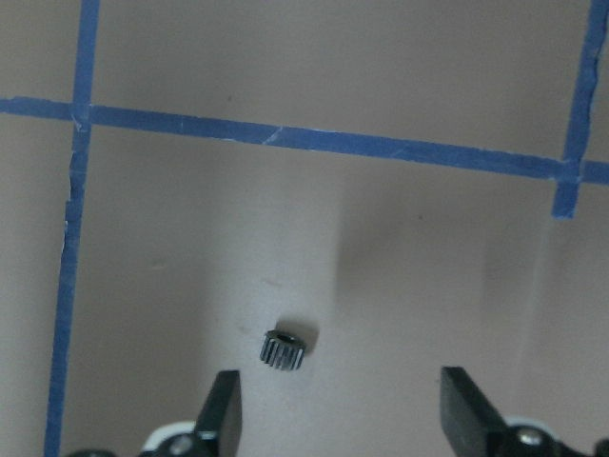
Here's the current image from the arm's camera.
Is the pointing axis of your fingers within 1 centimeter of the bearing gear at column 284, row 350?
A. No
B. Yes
A. No
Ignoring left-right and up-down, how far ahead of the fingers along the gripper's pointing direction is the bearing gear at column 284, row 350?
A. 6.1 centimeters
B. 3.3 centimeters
A. 6.1 centimeters
